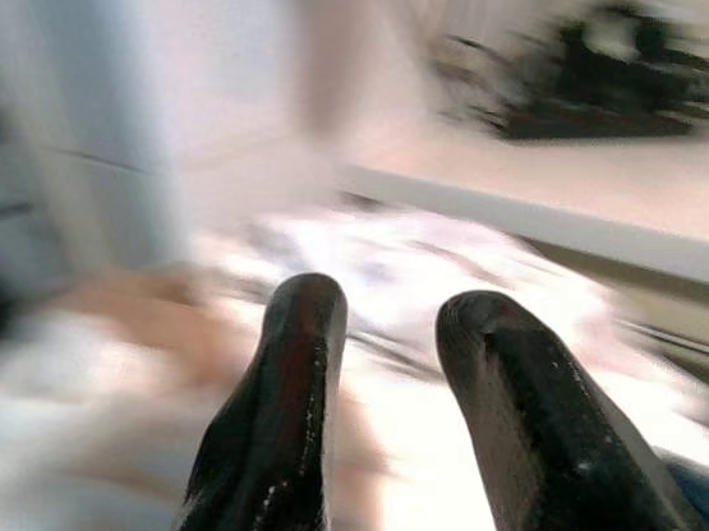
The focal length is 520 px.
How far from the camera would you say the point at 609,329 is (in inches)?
9.73

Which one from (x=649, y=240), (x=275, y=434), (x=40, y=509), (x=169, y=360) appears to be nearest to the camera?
(x=275, y=434)

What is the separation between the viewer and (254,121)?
15.56 inches

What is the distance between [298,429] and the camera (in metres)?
0.061

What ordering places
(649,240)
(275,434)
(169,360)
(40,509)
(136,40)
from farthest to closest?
1. (649,240)
2. (136,40)
3. (169,360)
4. (40,509)
5. (275,434)

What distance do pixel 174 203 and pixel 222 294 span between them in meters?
0.129

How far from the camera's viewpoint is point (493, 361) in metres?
0.075

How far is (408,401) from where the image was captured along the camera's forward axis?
0.650 feet

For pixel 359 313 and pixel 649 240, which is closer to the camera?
pixel 359 313

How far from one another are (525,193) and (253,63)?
0.849 ft

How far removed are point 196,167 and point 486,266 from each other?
0.710ft

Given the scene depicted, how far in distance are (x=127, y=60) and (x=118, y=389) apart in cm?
22.9

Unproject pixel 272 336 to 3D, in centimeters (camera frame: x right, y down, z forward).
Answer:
(-1.2, 1.1, 7.8)

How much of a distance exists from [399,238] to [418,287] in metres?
0.040

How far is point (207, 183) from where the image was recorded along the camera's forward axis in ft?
1.237

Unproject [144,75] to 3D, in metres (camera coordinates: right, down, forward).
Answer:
(-0.128, -0.116, 0.320)

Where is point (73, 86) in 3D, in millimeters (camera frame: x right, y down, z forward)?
(-198, -126, 368)

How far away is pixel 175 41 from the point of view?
0.323 metres

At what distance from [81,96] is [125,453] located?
30.0 cm

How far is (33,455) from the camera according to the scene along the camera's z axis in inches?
6.21

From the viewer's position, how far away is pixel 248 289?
0.868 feet

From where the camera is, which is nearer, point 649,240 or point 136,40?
point 136,40

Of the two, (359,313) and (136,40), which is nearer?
(359,313)
